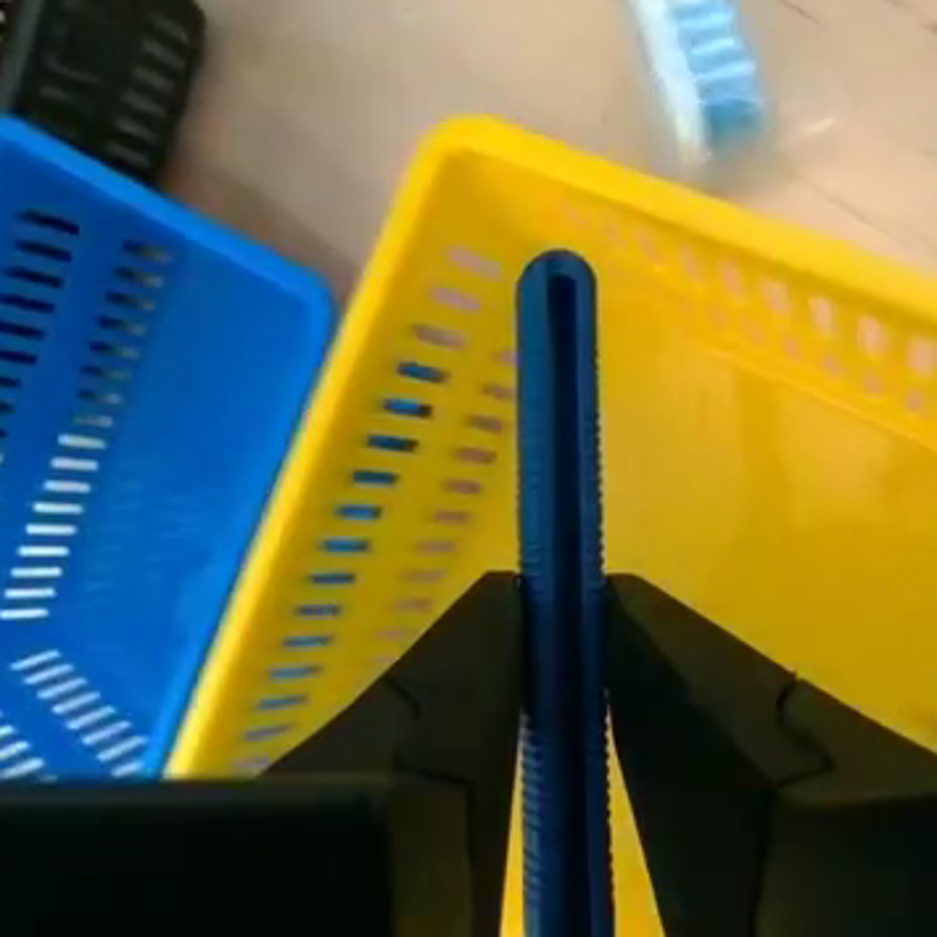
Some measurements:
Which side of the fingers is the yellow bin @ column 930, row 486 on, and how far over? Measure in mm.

I need to move sideways to line up with the yellow bin @ column 930, row 486, and the move is 65 mm right.

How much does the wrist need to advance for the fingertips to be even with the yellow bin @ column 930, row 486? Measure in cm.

Measured along the approach axis, the fingertips are short of the yellow bin @ column 930, row 486 by 3.8 cm.

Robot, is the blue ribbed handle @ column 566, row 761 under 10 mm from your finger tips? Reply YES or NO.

NO

